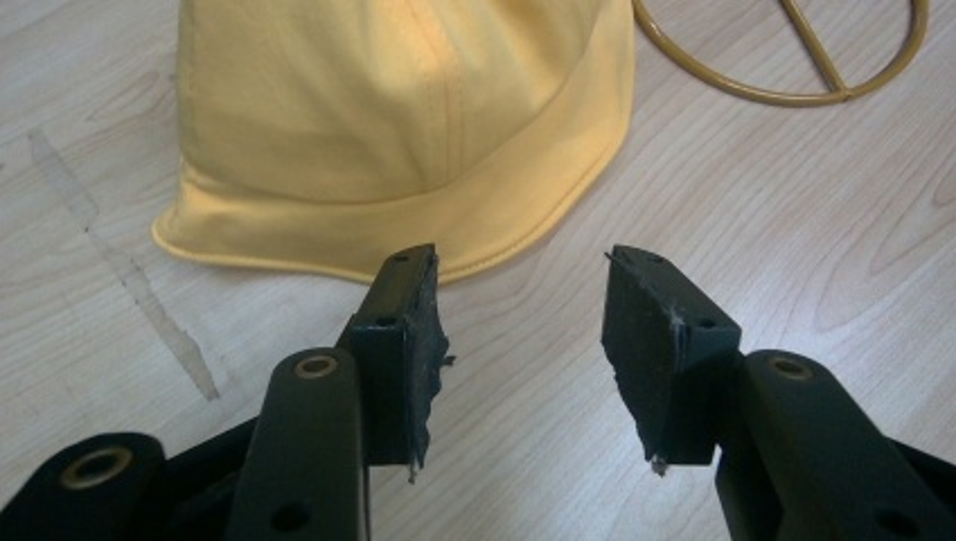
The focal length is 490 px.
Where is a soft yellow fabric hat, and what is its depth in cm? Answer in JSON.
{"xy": [400, 122], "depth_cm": 14.5}
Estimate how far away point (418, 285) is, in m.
0.091
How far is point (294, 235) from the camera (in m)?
0.178
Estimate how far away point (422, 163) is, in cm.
16.1
